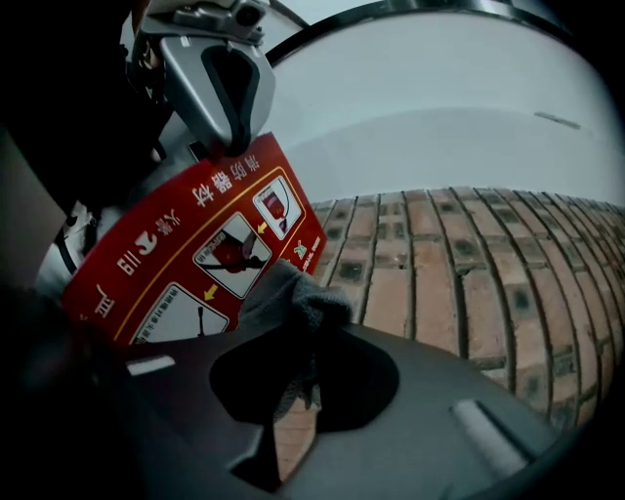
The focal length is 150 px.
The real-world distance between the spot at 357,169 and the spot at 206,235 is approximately 36.0 cm.
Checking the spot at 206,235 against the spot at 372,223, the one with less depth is the spot at 206,235.
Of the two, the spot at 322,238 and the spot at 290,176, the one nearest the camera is the spot at 290,176.
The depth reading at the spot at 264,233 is 15.4 cm.
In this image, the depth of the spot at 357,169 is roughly 33.7 cm.
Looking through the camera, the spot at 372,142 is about 28.3 cm away.
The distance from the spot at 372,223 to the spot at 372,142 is 19.4 cm.
